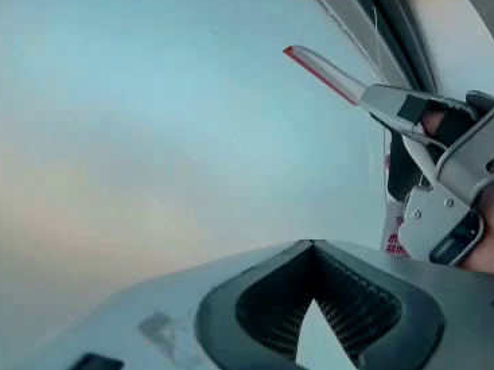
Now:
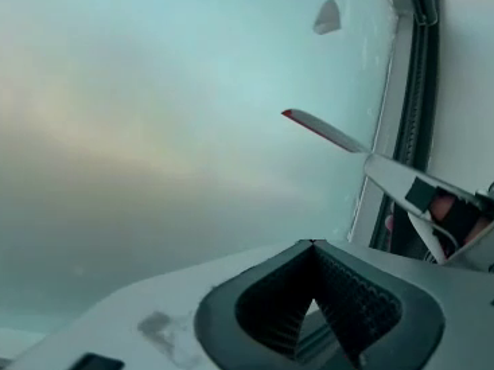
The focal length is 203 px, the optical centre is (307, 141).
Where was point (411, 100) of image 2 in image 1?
hidden
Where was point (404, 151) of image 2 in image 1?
hidden
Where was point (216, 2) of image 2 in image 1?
hidden
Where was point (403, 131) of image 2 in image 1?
hidden
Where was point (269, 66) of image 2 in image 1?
hidden
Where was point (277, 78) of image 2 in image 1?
hidden
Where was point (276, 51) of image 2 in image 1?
hidden
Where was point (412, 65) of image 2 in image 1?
hidden
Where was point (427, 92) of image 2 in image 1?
hidden
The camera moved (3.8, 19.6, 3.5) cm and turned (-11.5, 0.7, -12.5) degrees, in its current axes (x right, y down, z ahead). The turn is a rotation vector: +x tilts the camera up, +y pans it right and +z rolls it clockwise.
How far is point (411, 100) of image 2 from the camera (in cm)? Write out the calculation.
In image 1: hidden, so can't triangulate
Depth ≈ 44.0 cm
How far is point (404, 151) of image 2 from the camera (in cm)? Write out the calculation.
In image 1: hidden, so can't triangulate
Depth ≈ 41.5 cm
